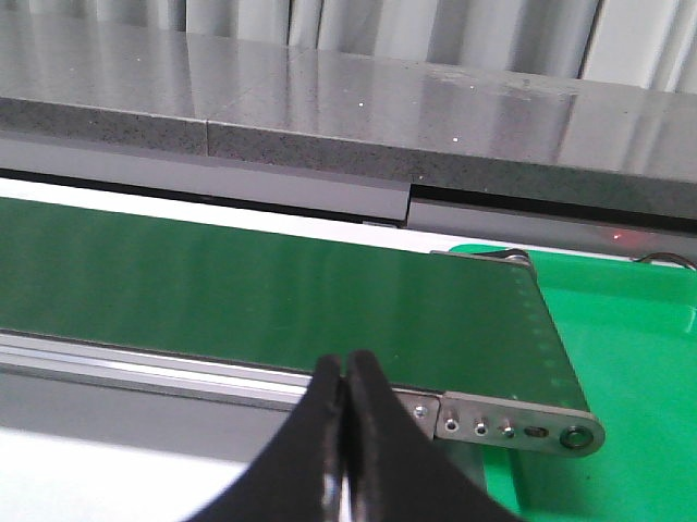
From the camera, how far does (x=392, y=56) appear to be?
3.562ft

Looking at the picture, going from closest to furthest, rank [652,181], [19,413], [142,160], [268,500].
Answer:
[268,500], [19,413], [652,181], [142,160]

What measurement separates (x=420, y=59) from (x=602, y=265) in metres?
0.70

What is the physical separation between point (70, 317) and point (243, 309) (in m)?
0.09

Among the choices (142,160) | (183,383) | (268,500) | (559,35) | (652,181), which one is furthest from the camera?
(559,35)

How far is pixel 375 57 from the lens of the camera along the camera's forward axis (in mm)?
1045

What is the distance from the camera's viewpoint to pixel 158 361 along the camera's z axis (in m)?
0.28

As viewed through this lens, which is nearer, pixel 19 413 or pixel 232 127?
pixel 19 413

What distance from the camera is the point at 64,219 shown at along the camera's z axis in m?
0.40

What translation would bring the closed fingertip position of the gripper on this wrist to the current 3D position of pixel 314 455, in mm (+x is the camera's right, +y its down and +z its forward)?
(-7, -2, -39)

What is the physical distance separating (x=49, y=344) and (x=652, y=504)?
338mm

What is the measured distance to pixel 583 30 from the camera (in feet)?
3.38

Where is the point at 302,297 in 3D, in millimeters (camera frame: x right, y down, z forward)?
(-27, 31, 334)

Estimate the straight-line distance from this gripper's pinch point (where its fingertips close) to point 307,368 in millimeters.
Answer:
165

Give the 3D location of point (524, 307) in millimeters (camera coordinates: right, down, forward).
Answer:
(116, 38, 349)

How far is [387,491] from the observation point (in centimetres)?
6.7

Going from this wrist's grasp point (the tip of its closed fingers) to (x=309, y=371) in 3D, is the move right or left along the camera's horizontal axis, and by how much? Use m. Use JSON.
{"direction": "left", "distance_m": 0.021}

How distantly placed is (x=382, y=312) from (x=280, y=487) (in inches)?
10.26

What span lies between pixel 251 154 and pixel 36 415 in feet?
1.08

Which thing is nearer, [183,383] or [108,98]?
[183,383]

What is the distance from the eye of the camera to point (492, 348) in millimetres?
306

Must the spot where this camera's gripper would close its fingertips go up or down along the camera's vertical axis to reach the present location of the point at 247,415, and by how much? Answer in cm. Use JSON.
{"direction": "down", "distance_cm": 6.0}

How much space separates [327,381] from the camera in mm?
102

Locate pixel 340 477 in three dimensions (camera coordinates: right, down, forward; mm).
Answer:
(-1, 38, 89)

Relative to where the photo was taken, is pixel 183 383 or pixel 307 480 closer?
pixel 307 480

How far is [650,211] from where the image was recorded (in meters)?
0.55

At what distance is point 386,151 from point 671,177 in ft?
0.94
